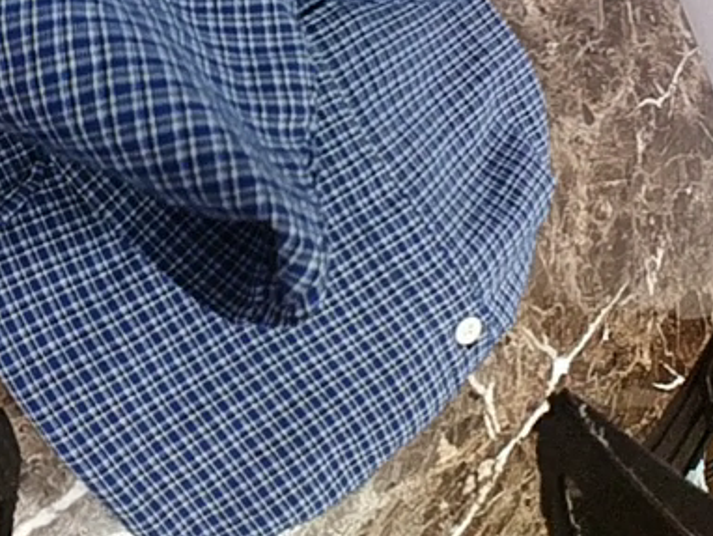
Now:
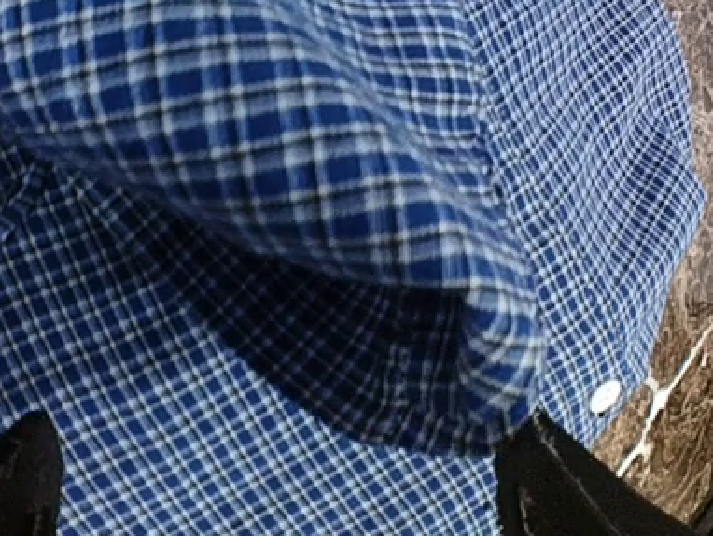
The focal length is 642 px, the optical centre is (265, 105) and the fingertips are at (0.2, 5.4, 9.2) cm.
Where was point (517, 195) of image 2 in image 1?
[375, 177]
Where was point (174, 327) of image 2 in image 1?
[132, 267]
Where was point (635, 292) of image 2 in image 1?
[485, 250]
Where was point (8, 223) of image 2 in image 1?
[22, 197]
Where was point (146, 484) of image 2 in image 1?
[116, 380]
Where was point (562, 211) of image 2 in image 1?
[415, 190]
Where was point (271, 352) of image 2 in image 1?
[187, 272]
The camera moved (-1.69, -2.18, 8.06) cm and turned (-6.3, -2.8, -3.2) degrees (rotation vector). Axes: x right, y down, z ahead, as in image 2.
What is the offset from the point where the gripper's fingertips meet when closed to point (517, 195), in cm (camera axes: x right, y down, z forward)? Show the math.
In image 1: (375, 177)
Lens distortion: too large to triangulate
Estimated depth: about 17.4 cm
Right of the camera: about 7.3 cm
Down from the camera: about 2.6 cm
From the fingertips = (right, down, depth) - fingertips = (7.3, 2.6, 17.4) - (0.2, 5.4, 9.2) = (7.1, -2.8, 8.2) cm
If I closed now, would that point be between the fingertips? no
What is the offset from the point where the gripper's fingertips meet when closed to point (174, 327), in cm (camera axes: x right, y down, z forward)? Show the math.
In image 1: (132, 267)
Lens distortion: small
Corrected for the turn = (132, 267) rotated by (6.3, 2.8, 3.2) degrees = (160, 186)
Disparity in y = 186 - 327 = -141 px
Pixels from centre = 186 - 105 = 81 px
Depth = (focal length * move down - pixels from centre * move ahead) / disparity = (642 * (-2.18) - 81 * 8.06) / (-141) = (-1399.56 - 652.86) / (-141) = -2052.42 / (-141) = 14.6 cm
Right of the camera: about -2.2 cm
Down from the camera: about 5.3 cm
From the fingertips = (right, down, depth) - fingertips = (-2.2, 5.3, 14.6) - (0.2, 5.4, 9.2) = (-2.4, -0.1, 5.4) cm
If I closed now, would that point be between the fingertips? no
